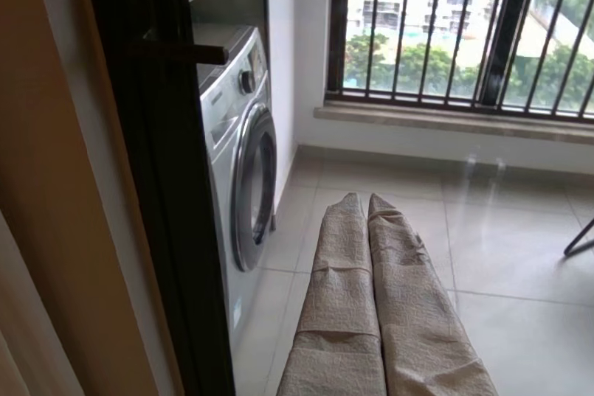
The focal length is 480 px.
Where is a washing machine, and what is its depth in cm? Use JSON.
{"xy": [232, 83], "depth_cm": 108.0}
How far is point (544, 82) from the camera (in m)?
1.955
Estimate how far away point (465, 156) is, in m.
2.060
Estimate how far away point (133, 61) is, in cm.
58.0
